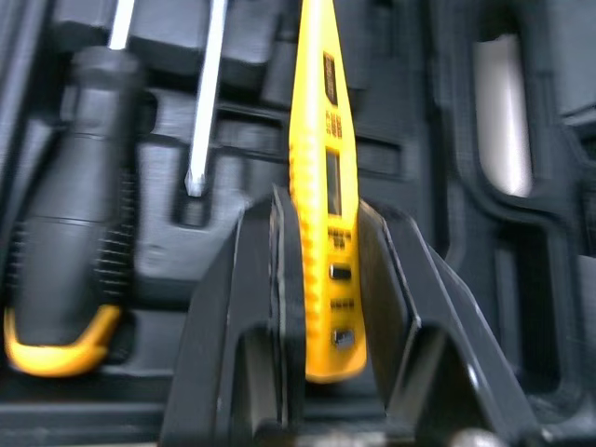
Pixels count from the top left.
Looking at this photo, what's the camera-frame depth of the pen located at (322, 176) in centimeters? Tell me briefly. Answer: Its depth is about 9.3 cm.
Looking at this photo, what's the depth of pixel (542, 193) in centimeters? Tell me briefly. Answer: Its depth is about 13.7 cm.
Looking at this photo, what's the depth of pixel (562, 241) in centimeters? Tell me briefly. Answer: Its depth is about 13.1 cm.
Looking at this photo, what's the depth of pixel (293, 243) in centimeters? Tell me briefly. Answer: Its depth is about 7.1 cm.
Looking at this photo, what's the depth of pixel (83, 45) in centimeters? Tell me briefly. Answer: Its depth is about 10.6 cm.
